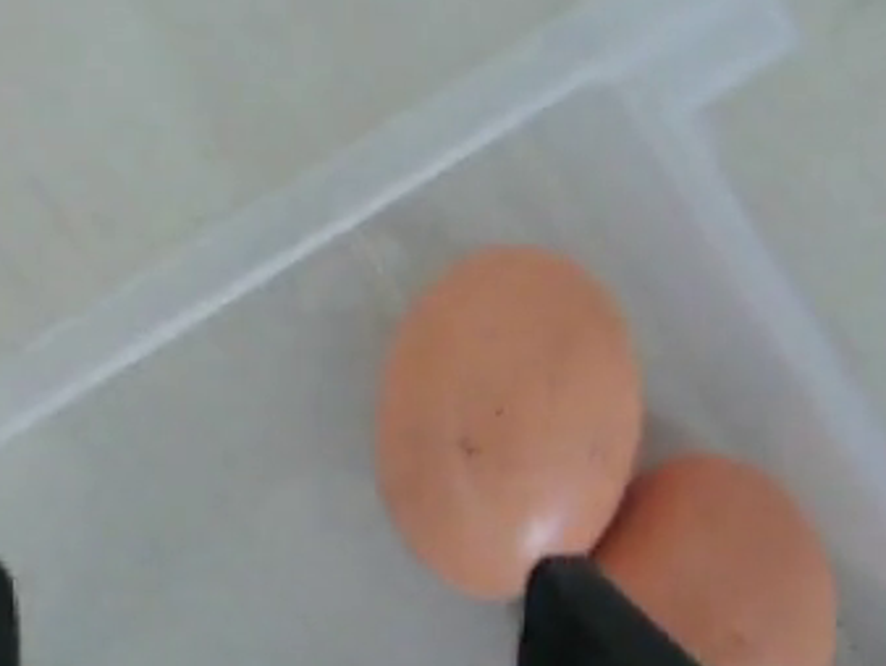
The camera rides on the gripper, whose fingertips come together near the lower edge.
the brown egg at [509, 391] side-to-side offset relative to the gripper ... Right 1.4 inches
gripper advance needed to reach the brown egg at [509, 391] ... 3.0 inches
